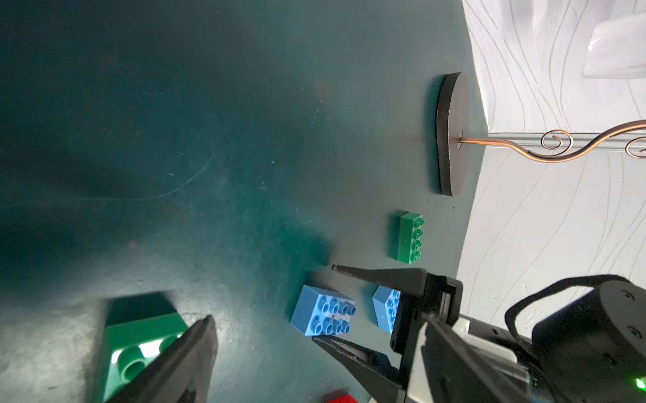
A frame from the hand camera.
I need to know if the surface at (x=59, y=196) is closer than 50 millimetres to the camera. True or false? false
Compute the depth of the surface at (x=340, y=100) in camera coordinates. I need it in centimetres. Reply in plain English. The surface at (x=340, y=100) appears at a camera distance of 20.2 centimetres.
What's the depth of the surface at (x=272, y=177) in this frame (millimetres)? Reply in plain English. Seen from the camera, the surface at (x=272, y=177) lies at a depth of 163 millimetres.
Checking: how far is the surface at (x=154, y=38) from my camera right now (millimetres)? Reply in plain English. From the lens, the surface at (x=154, y=38) is about 104 millimetres away.
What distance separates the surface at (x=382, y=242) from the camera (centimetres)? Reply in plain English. The distance from the camera to the surface at (x=382, y=242) is 30.5 centimetres.
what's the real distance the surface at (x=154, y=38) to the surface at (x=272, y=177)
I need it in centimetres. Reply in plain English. The distance separating the surface at (x=154, y=38) and the surface at (x=272, y=177) is roughly 8.7 centimetres.
